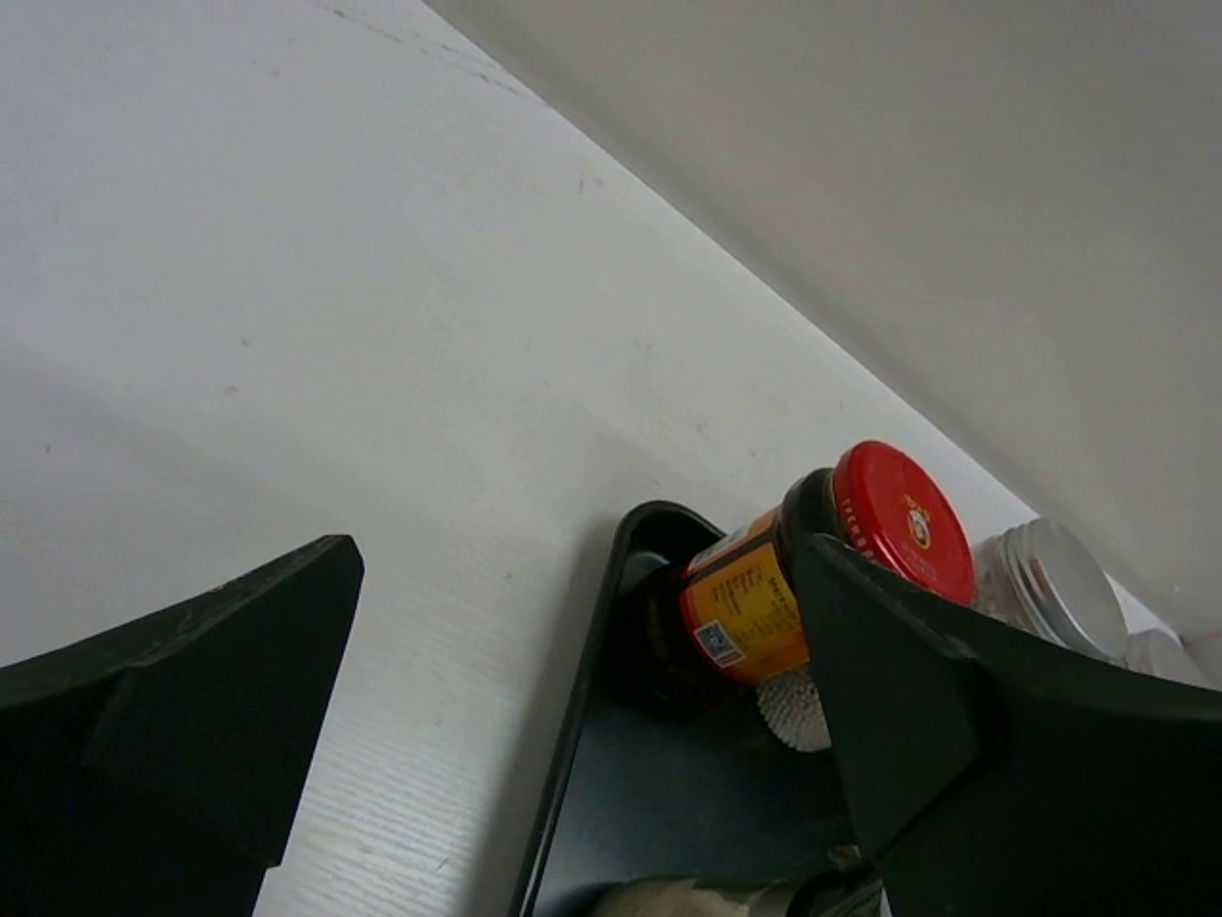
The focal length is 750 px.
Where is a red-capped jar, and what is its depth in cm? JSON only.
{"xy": [711, 621], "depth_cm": 28.7}
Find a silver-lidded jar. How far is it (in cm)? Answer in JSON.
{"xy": [1041, 583], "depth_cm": 26.4}
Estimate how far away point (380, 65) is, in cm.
43.8
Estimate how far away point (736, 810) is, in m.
0.320
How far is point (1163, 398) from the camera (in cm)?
63.7
